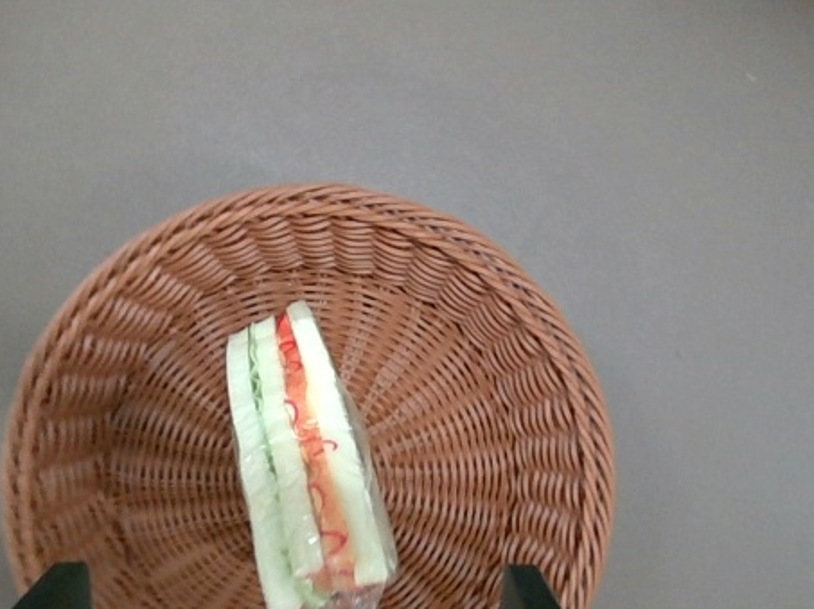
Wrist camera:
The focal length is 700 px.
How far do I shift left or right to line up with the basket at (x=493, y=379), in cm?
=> 8.9 right
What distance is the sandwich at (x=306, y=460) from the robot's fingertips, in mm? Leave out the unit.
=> 122
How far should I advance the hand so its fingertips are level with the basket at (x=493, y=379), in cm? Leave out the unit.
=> 21.7
